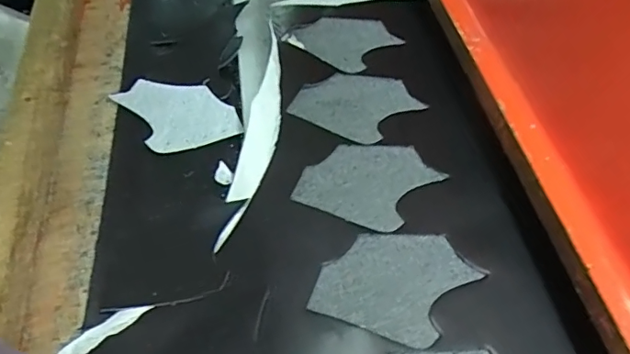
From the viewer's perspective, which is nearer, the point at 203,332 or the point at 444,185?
the point at 203,332

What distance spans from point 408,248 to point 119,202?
10.86 inches

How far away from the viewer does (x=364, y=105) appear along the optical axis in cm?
56.3

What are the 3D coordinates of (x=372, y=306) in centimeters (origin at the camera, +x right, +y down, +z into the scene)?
(4.8, 10.8, 42.6)

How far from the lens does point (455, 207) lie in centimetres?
49.1

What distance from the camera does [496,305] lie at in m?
0.433

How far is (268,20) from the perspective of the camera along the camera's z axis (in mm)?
637

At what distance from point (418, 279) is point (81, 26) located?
0.483m

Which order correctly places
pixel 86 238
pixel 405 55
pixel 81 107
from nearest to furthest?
pixel 86 238 → pixel 81 107 → pixel 405 55

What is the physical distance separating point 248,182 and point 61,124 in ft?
0.682

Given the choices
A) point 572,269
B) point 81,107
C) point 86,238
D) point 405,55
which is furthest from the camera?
point 405,55

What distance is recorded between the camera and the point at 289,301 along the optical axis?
1.389 feet

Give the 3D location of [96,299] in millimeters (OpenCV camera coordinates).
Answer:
(-182, 102, 427)

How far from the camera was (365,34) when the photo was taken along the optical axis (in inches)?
25.21

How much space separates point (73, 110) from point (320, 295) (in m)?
0.328

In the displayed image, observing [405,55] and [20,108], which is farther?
[405,55]

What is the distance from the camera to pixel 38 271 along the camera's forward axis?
43.5 cm

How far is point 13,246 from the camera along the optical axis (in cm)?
42.4

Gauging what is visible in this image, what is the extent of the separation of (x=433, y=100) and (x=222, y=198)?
256 millimetres

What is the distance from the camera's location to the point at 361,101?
0.568 meters

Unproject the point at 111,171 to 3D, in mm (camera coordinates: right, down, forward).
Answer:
(-202, -5, 511)

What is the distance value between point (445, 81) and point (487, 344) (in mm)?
289

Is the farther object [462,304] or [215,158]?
[215,158]
